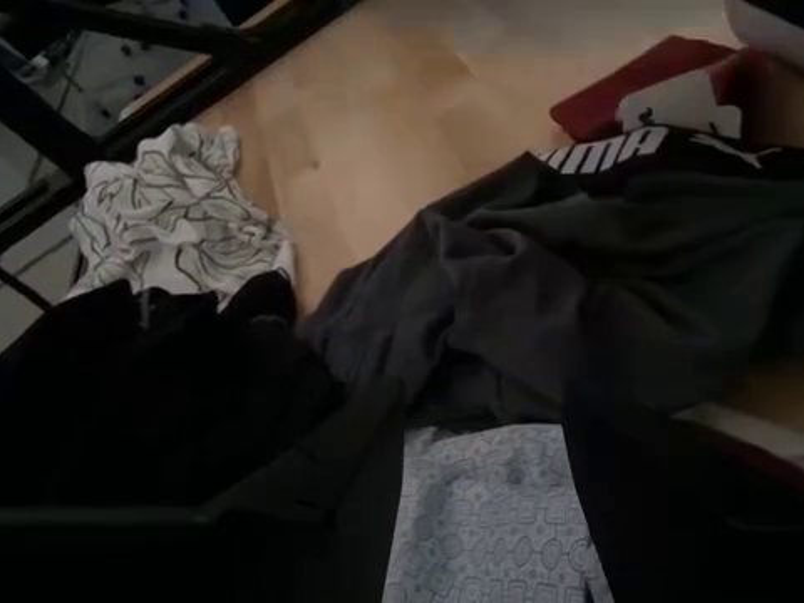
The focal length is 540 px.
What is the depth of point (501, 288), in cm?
17.4
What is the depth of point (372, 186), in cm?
36.7
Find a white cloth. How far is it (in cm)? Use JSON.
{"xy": [171, 233], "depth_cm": 34.7}
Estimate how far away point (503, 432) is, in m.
0.180
